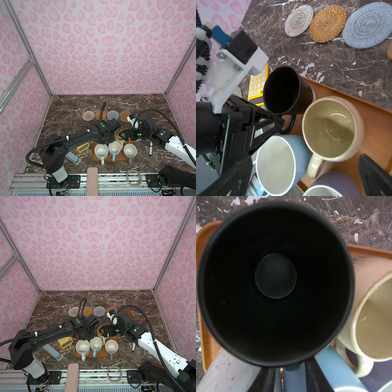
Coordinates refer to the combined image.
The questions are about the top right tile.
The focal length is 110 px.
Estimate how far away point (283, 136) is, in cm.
18.7
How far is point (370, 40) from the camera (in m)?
0.243
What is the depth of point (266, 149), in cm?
20.0
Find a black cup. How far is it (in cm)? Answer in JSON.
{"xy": [283, 89], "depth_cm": 26.0}
